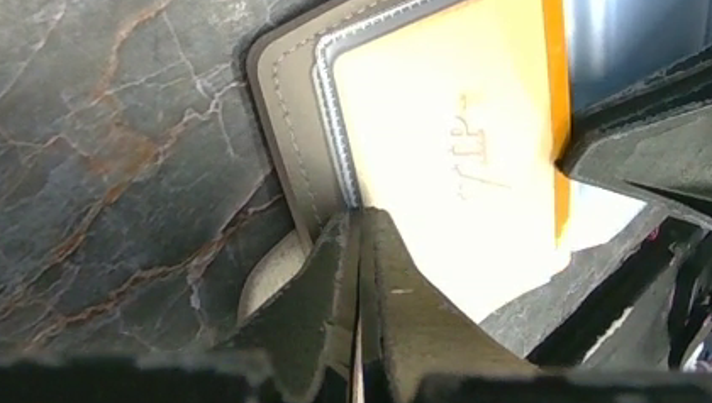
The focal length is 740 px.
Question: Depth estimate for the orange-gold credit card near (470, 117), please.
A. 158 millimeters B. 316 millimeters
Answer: A.

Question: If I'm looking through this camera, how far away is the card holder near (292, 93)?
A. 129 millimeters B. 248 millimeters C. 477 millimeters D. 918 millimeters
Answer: A.

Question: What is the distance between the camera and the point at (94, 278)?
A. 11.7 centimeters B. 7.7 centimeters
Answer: A.

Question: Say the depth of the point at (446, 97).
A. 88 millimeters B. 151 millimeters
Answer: B.

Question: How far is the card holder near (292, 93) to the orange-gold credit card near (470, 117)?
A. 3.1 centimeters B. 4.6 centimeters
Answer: B.

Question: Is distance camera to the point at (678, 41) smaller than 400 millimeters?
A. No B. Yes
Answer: B.

